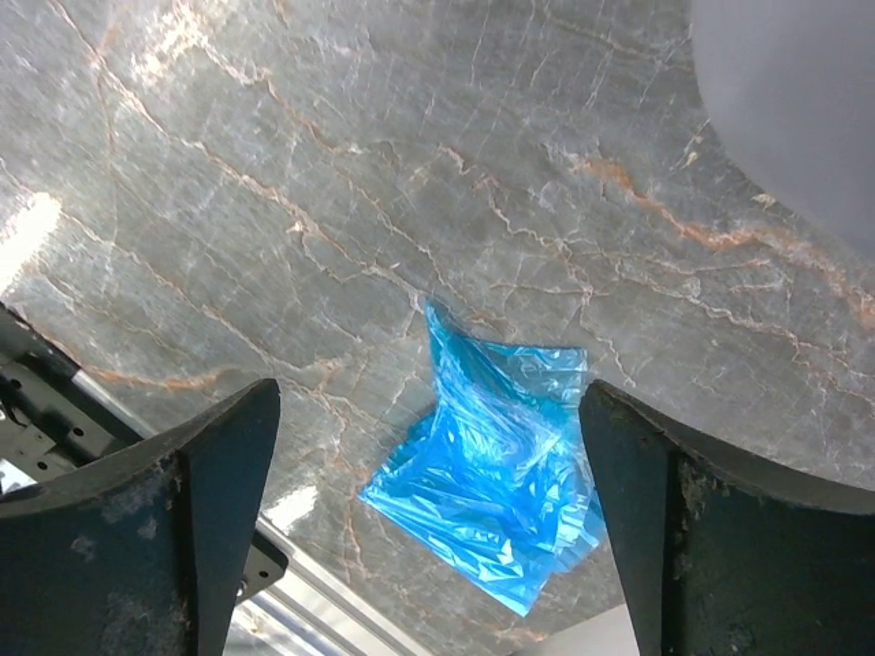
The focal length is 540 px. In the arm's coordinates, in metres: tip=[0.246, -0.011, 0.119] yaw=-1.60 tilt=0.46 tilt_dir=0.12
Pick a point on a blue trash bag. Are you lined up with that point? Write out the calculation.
Blue trash bag: at (487, 481)
Going straight down, the gripper lands at: (444, 269)
Offset right in the picture ≈ 0.023 m
Offset up in the picture ≈ -0.103 m
Picture right, in the arm's axes = (cos(yaw), sin(yaw)) = (cos(-1.60), sin(-1.60)) = (-0.029, -1.000)
Picture up, in the arm's axes = (-sin(yaw), cos(yaw)) = (1.000, -0.029)
Move = offset right × picture right + offset up × picture up = 0.023 × (-0.029, -1.000) + (-0.103) × (1.000, -0.029) = (-0.104, -0.020) m
Goal = tip + move = (0.246, -0.011) + (-0.104, -0.020) = (0.142, -0.031) m
Length of the move = √((-0.104)² + (-0.020)²) = 0.106 m
Lined up (within 0.02 m)? 0.106 ≥ 0.02, so no
